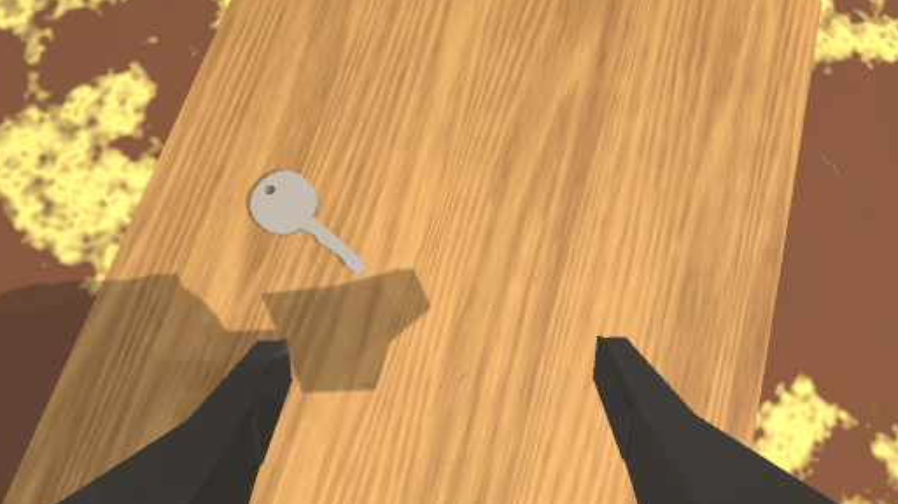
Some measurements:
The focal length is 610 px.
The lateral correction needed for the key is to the left.
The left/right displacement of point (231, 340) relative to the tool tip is 8.3 centimetres left.
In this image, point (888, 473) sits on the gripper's right.
